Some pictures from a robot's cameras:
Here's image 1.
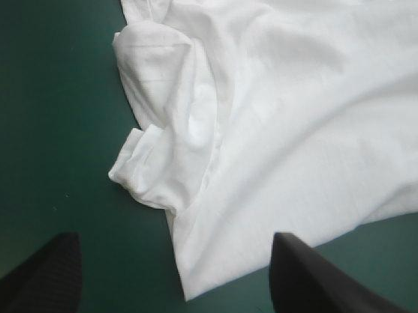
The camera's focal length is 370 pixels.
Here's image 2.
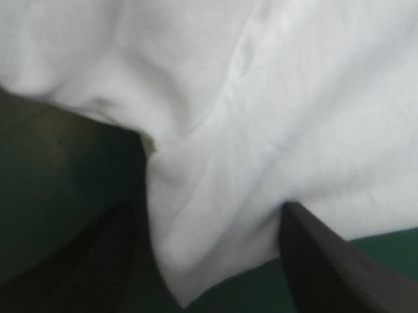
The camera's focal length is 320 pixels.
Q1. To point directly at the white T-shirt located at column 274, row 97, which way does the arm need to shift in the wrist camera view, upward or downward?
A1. Up

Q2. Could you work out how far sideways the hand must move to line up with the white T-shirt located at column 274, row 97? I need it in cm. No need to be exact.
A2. Right by 2 centimeters

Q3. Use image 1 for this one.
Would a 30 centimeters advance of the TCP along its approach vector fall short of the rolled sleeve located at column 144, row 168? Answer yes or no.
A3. No

